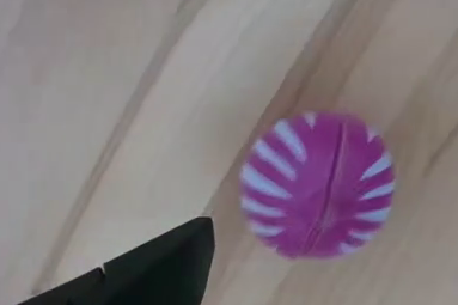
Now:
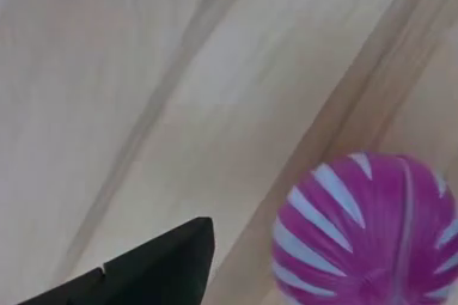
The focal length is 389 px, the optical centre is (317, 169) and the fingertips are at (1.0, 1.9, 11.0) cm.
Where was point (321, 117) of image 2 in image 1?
[284, 84]
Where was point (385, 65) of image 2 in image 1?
[338, 36]
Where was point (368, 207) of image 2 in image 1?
[311, 148]
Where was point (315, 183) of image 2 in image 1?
[274, 134]
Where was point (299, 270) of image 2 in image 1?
[260, 200]
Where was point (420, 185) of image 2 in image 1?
[352, 133]
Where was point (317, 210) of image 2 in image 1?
[273, 151]
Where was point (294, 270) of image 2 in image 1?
[256, 201]
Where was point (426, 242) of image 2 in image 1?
[354, 175]
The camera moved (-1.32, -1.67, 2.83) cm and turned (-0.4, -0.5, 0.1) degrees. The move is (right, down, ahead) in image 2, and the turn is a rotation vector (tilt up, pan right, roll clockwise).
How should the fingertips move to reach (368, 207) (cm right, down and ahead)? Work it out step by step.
Match in image 1: (311, 148)
Lens distortion: small
With the camera's turn undone = (311, 148) rotated by (0.4, 0.5, -0.1) degrees = (314, 145)
Shift in y = 145 - 207 = -62 px
Pixels from centre = 145 - 169 = -24 px
Depth = (focal length * move down - pixels from centre * move ahead) / shift = (389 * (-1.67) - (-24) * 2.83) / (-62) = (-649.63 - (-67.92)) / (-62) = -581.71 / (-62) = 9.4 cm
Right of the camera = (x - centre x) * depth / focal length = (368 - 317) * 9.4 / 389 = 1.2 cm
Down from the camera = (y - centre y) * depth / focal length = (207 - 169) * 9.4 / 389 = 0.9 cm
From the fingertips = (right, down, depth) - fingertips = (1.2, 0.9, 9.4) - (1.0, 1.9, 11.0) = (0.2, -1.0, -1.6) cm
Between the fingers? maybe
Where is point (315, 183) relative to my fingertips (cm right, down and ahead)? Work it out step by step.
Match in image 1: (274, 134)
Lens distortion: small
With the camera's turn undone = (274, 134) rotated by (0.4, 0.5, -0.1) degrees = (277, 131)
Shift in y = 131 - 183 = -52 px
Pixels from centre = 131 - 169 = -38 px
Depth = (focal length * move down - pixels from centre * move ahead) / shift = (389 * (-1.67) - (-38) * 2.83) / (-52) = (-649.63 - (-107.54)) / (-52) = -542.09 / (-52) = 10.4 cm
Right of the camera = (x - centre x) * depth / focal length = (315 - 317) * 10.4 / 389 = -0.1 cm
Down from the camera = (y - centre y) * depth / focal length = (183 - 169) * 10.4 / 389 = 0.4 cm
From the fingertips = (right, down, depth) - fingertips = (-0.1, 0.4, 10.4) - (1.0, 1.9, 11.0) = (-1.1, -1.5, -0.6) cm
Between the fingers? maybe
